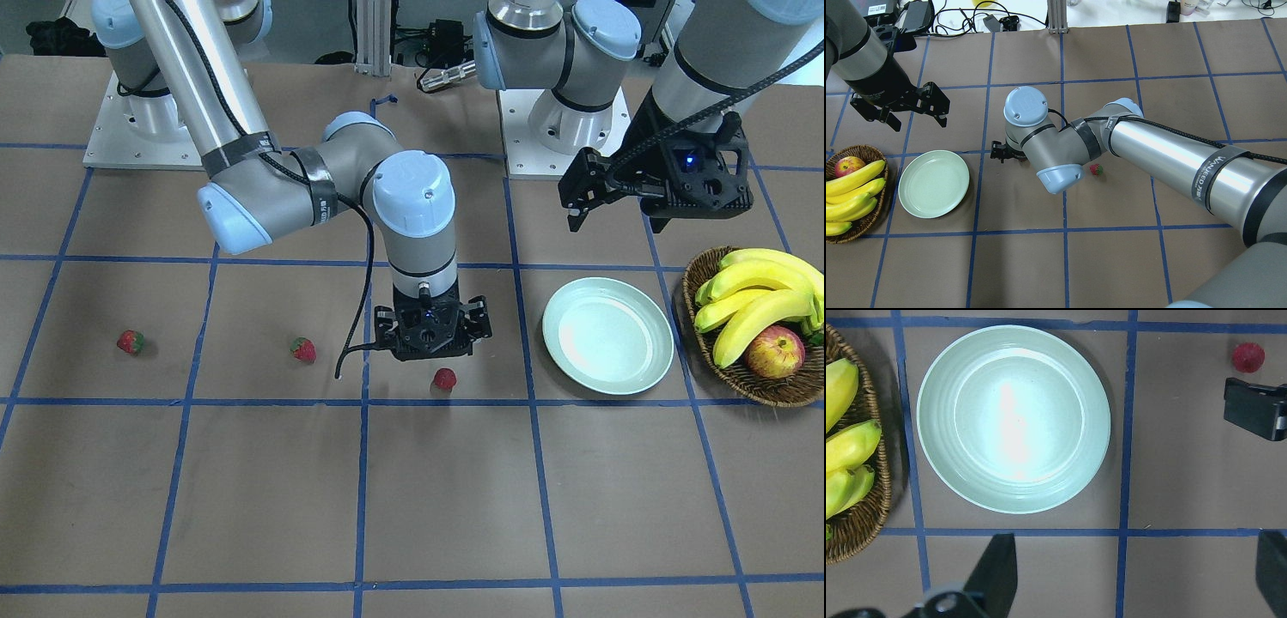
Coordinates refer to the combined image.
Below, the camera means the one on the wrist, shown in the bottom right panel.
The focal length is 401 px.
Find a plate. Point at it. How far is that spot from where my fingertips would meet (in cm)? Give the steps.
Where the fingertips would meet: pixel (1135, 540), depth: about 15.9 cm
Plate: pixel (1013, 495), depth: about 44.1 cm
Ahead = object depth - fingertip depth = 44.1 - 15.9 = 28.2 cm
Right of the fingertips: about -11.4 cm
Down from the fingertips: about 1.9 cm
Straight-line distance = sqrt(ahead^2 + right^2 + down^2) = sqrt(28.2^2 + (-11.4)^2 + 1.9^2) = 30.5 cm
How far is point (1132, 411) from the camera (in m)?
0.434
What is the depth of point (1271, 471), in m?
0.461
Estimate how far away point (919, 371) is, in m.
0.414
